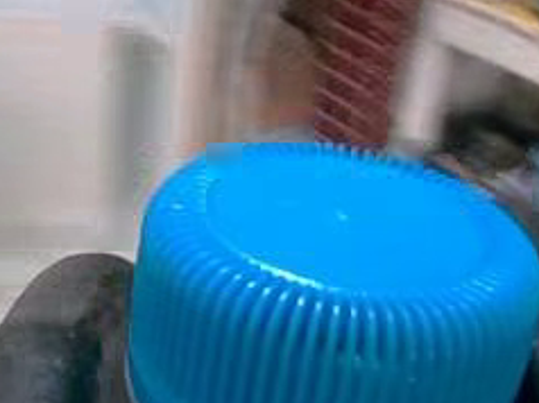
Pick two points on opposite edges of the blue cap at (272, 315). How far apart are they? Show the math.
Actual span: about 2.9 cm
Edges: (134, 286), (524, 370)
Span in the image = sqrt((524 - 134)^2 + (370 - 286)^2) = 399 px
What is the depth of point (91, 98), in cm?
77.8
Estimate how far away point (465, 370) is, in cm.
6.2
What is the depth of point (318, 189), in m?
0.074
